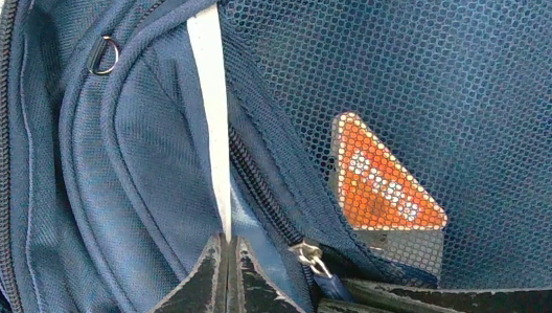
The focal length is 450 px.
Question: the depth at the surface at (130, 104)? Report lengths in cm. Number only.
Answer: 15

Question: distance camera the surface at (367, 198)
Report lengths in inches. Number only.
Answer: 6

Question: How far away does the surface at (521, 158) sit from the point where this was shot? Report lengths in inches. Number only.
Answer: 7

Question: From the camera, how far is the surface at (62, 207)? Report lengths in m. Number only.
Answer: 0.15

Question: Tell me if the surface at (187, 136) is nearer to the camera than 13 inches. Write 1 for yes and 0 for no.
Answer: 1

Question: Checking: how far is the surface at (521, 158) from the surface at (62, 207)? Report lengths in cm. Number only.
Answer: 16

